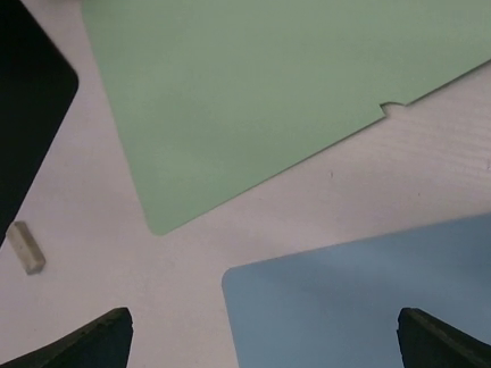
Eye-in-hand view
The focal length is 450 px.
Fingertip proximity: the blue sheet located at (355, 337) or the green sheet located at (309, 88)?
It's the blue sheet that's closer.
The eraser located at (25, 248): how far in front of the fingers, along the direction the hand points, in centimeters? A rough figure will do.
I'd say 21 centimetres.
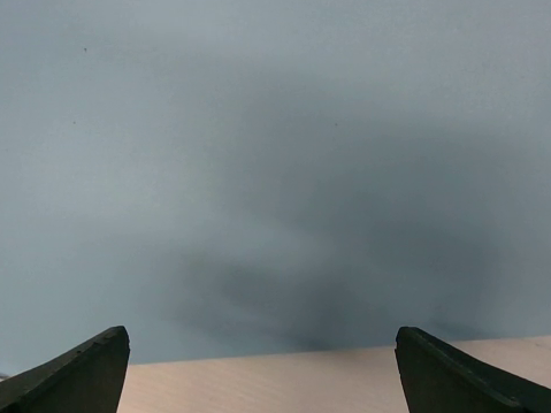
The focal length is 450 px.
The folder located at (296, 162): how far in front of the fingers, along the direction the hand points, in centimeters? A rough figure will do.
I'd say 6 centimetres.
